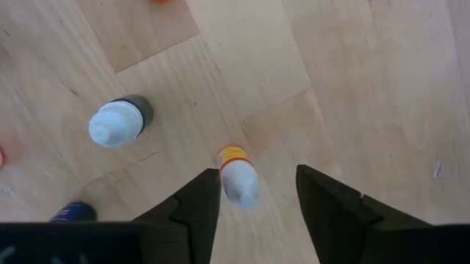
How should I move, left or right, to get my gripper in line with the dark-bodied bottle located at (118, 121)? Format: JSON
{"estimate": "left"}

